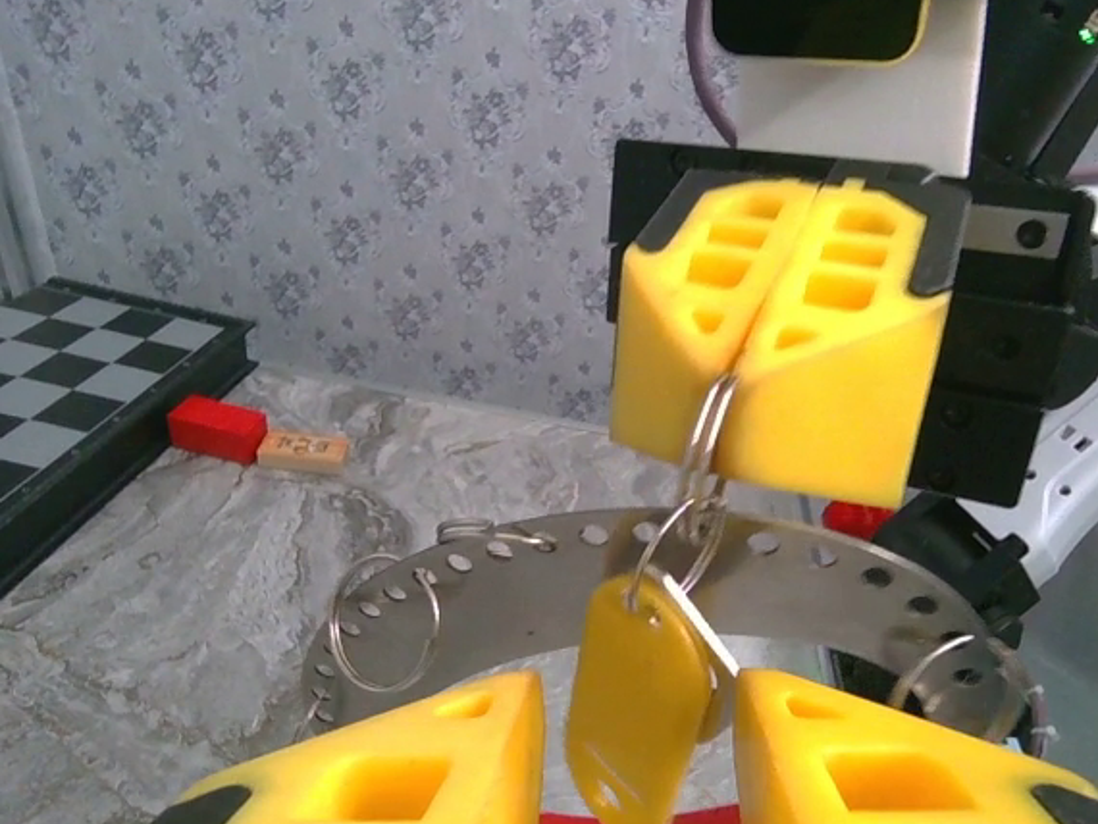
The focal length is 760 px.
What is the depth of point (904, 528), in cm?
42.4
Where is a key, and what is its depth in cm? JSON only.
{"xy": [644, 694], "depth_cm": 9.6}
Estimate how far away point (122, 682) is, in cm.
40.2
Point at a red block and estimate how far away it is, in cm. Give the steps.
Pixel: (207, 428)
Edge pixels: (168, 417), (261, 441)
Size in pixels = √((261 - 168)² + (441 - 417)²) = 96 px
True size ≈ 6.7 cm
Depth = focal length × true size / size in pixels = 760 × 6.7 / 96 = 53.0 cm
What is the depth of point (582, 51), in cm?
58.8
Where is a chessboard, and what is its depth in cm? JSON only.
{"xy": [97, 360], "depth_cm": 55.9}
